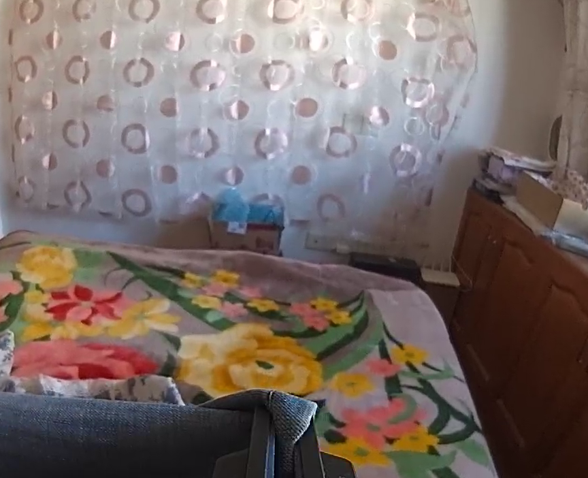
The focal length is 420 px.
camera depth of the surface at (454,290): 1.93 meters
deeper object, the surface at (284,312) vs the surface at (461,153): the surface at (461,153)
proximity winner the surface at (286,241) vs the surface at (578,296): the surface at (578,296)
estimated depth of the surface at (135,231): 2.00 meters
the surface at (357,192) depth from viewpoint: 1.93 meters
